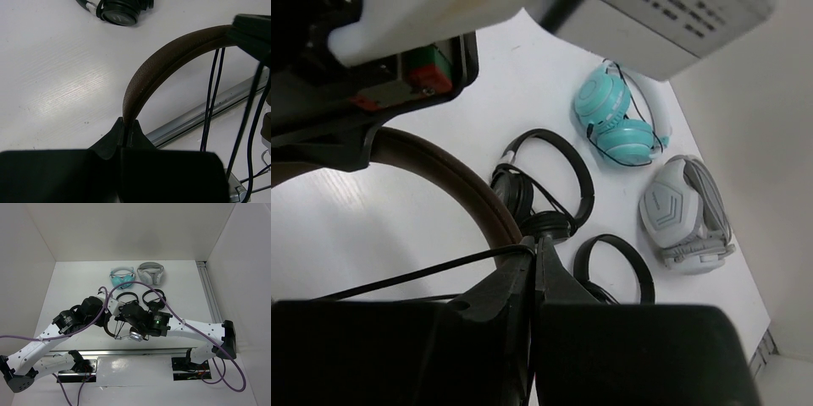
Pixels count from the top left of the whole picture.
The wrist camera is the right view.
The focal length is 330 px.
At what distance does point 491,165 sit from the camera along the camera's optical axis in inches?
16.76

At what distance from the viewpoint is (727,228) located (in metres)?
0.597

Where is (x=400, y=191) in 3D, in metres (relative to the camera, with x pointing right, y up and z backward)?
(-0.163, 0.010, -0.363)

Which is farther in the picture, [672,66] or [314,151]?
[314,151]

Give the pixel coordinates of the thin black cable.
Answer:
(415,275)

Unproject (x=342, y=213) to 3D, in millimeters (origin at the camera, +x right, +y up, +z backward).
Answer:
(-208, -13, -331)

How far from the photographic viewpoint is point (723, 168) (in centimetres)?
66.5

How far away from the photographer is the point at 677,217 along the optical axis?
487 millimetres

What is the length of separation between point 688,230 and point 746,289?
0.350 meters

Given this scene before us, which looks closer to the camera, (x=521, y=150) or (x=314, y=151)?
(x=314, y=151)

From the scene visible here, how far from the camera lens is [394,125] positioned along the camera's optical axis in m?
0.369

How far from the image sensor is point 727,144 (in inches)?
25.06

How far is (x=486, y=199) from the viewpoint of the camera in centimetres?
15.7

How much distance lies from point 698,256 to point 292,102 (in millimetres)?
515

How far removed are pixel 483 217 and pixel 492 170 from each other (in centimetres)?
27.7

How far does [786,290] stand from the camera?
68.6 cm

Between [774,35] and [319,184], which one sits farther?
[774,35]

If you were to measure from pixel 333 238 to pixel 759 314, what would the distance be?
81.4 cm
